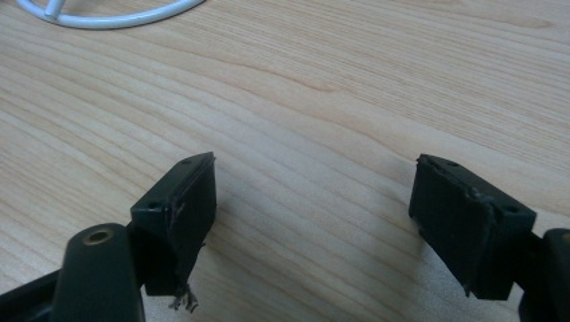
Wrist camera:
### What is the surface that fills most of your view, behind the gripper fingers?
A wood-grain tabletop

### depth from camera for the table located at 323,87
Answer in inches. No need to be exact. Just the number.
7

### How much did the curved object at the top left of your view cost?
Can't tell from the photo

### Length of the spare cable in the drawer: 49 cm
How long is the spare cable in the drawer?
The spare cable in the drawer is 49 cm long.

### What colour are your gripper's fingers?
Black

